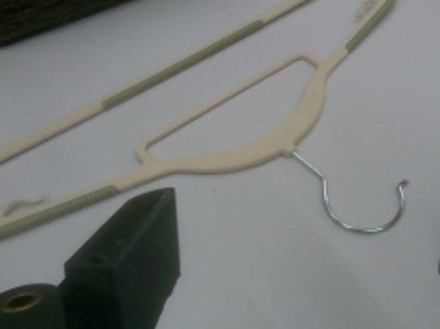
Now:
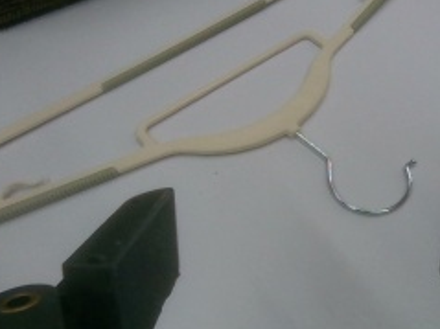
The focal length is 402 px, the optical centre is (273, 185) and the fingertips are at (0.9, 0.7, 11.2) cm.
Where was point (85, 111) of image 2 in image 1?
[85, 128]
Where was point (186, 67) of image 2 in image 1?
[185, 85]
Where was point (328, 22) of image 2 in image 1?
[323, 43]
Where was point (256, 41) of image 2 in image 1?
[254, 61]
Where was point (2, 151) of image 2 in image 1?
[3, 168]
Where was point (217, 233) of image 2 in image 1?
[215, 250]
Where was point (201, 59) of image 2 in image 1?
[200, 78]
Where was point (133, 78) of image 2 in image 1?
[133, 96]
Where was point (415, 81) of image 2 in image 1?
[408, 100]
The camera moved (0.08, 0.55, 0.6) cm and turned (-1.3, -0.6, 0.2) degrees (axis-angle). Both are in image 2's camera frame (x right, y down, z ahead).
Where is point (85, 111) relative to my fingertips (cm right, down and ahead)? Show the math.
In image 1: (85, 128)
Lens distortion: small
Corrected for the turn = (85, 128) rotated by (1.3, 0.6, -0.2) degrees = (89, 120)
Parallax in y = 120 - 111 = 9 px, too small to triangulate
Depth ≈ 27.6 cm
Right of the camera = (x - centre x) × depth / focal length = (85 - 273) × 27.6 / 402 = -12.9 cm
Down from the camera = (y - centre y) × depth / focal length = (111 - 185) × 27.6 / 402 = -5.1 cm
Offset = (right, down, depth) - fingertips = (-12.9, -5.1, 27.6) - (0.9, 0.7, 11.2) = (-13.8, -5.8, 16.4) cm
If I closed now, would that point be between the fingertips? no
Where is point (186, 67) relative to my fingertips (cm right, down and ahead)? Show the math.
In image 1: (185, 85)
Lens distortion: small
Corrected for the turn = (185, 85) rotated by (1.3, 0.6, -0.2) degrees = (189, 76)
Parallax in y = 76 - 67 = 9 px, too small to triangulate
Depth ≈ 29.6 cm
Right of the camera = (x - centre x) × depth / focal length = (186 - 273) × 29.6 / 402 = -6.4 cm
Down from the camera = (y - centre y) × depth / focal length = (67 - 185) × 29.6 / 402 = -8.7 cm
Offset = (right, down, depth) - fingertips = (-6.4, -8.7, 29.6) - (0.9, 0.7, 11.2) = (-7.3, -9.4, 18.4) cm
If I closed now, would that point be between the fingertips? no
